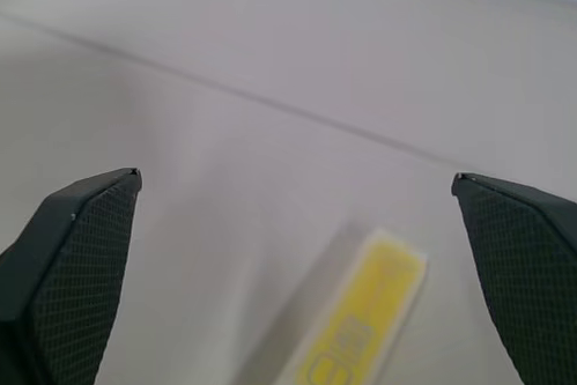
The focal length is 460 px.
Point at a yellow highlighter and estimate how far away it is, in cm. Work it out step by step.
Pixel: (360, 346)
Opposite edges: (308, 330), (378, 375)
Apparent size = √((378 - 308)² + (375 - 330)²) = 83 px
True size ≈ 2.5 cm
Distance from the camera = focal length × true size / apparent size = 460 × 2.5 / 83 = 13.9 cm
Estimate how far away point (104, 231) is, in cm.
7.9
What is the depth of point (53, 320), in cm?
6.0
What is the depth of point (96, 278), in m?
0.074
